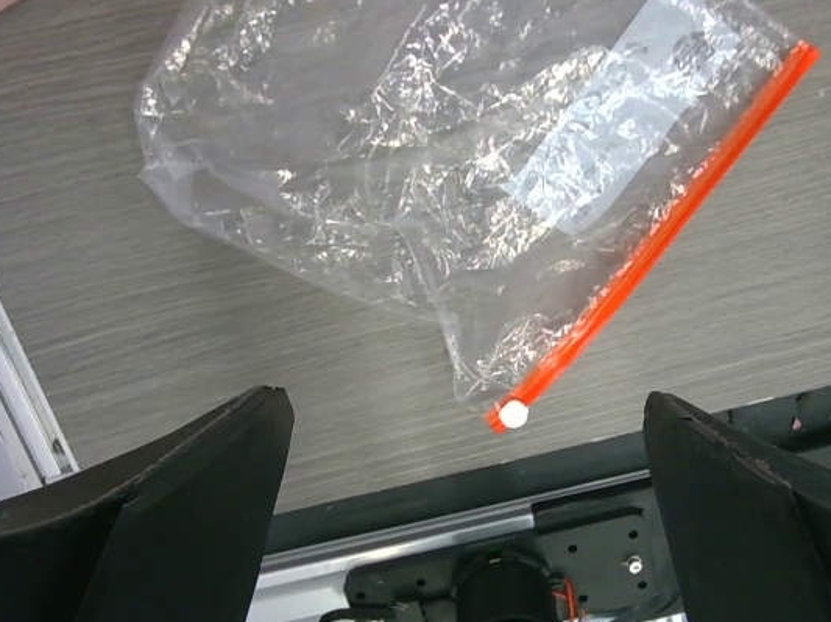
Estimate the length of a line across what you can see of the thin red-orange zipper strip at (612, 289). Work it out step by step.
True size ≈ 26.5 cm
Edge pixels: (495, 429), (815, 48)
Size in the image = √((815 − 495)² + (429 − 48)²) = 498 px
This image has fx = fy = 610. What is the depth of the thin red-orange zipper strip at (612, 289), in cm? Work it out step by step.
Distance = focal length × true size ÷ size in the image = 610 × 26.5 ÷ 498 = 32.5 cm
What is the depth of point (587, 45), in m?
0.316
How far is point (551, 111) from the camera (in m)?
0.325
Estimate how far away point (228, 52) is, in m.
0.309
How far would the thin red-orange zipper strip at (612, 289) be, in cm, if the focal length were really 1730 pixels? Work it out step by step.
Distance = focal length × true size ÷ size in the image = 1730 × 26.5 ÷ 498 = 92.1 cm
